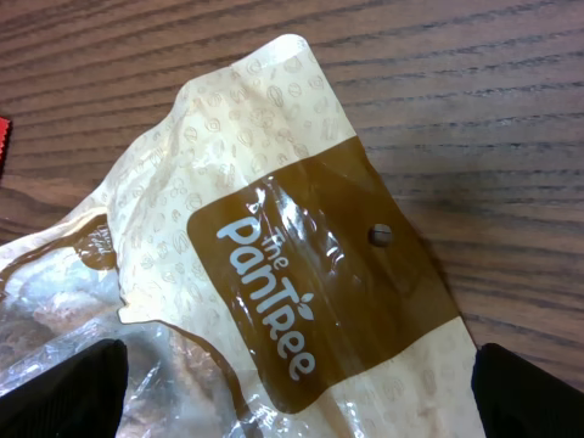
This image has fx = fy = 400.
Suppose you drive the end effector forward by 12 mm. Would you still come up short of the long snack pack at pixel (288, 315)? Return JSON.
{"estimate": true}

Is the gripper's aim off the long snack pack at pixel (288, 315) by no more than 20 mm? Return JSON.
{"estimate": true}

